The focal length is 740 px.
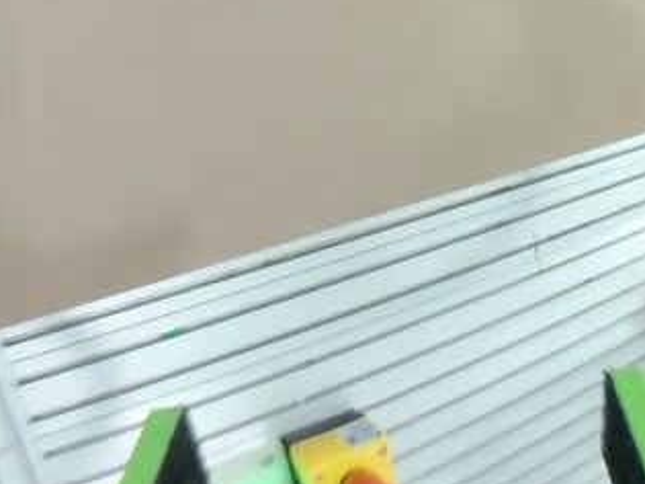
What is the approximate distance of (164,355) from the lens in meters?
0.552

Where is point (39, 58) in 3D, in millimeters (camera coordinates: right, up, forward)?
(-144, 90, 349)

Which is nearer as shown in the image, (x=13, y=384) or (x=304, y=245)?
(x=13, y=384)

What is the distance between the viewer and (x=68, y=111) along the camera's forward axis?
36.0 centimetres

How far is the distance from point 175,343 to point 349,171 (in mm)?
211

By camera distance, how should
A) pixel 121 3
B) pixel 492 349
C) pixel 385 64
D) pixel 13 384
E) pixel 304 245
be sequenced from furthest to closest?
pixel 492 349, pixel 304 245, pixel 13 384, pixel 385 64, pixel 121 3

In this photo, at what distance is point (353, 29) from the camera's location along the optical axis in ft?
1.374

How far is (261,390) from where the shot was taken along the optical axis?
23.23 inches

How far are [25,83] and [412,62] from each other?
22.6 cm

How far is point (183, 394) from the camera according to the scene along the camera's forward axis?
1.843ft

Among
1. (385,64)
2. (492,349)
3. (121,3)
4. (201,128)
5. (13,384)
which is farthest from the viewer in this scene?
(492,349)

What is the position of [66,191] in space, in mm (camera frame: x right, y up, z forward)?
(-132, 24, 367)

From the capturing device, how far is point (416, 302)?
64.0cm

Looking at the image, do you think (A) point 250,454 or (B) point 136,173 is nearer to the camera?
(B) point 136,173

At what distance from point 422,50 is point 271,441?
13.39 inches

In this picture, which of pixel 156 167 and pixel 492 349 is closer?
pixel 156 167

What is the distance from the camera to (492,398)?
2.291ft

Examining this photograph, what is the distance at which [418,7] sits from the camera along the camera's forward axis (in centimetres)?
43.4

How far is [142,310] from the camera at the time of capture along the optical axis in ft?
1.767

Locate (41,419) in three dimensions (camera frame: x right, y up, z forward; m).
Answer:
(-0.209, -0.132, 0.517)

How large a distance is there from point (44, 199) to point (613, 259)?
583 mm

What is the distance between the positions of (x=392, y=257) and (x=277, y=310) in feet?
0.357

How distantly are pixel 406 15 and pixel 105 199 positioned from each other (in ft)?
0.678
